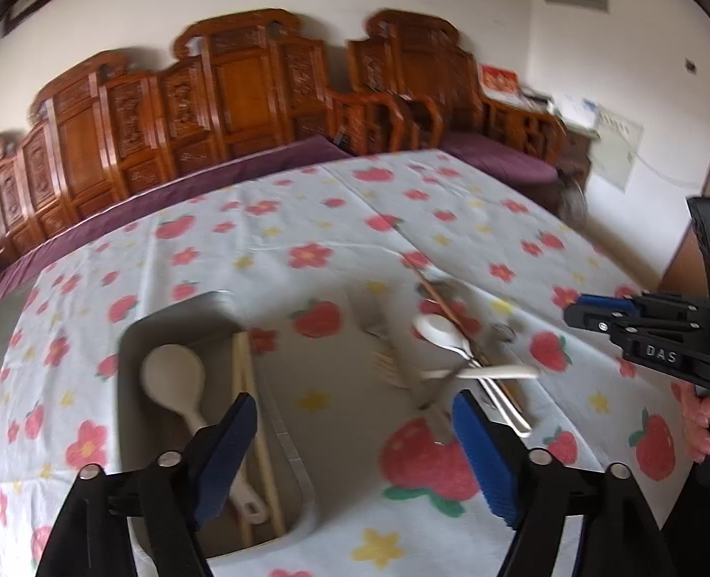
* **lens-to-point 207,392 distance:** 235 mm
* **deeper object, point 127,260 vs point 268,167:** point 268,167
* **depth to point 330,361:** 263 mm
